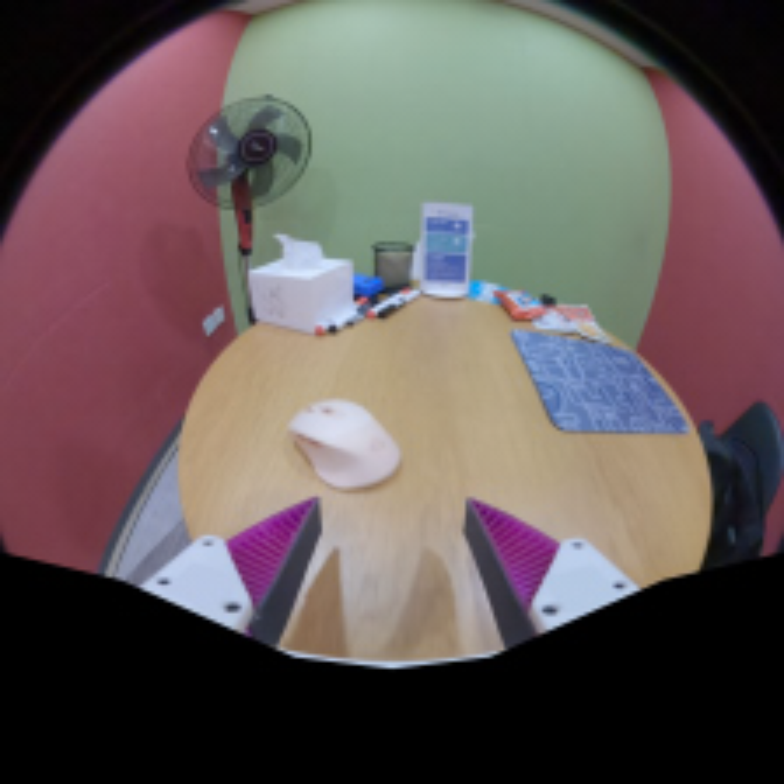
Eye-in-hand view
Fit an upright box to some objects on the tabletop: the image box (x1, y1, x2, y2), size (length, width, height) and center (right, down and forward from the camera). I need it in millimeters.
- pale pink computer mouse: [290, 399, 399, 490], [86, 58, 42], [-42, 47, 260] mm

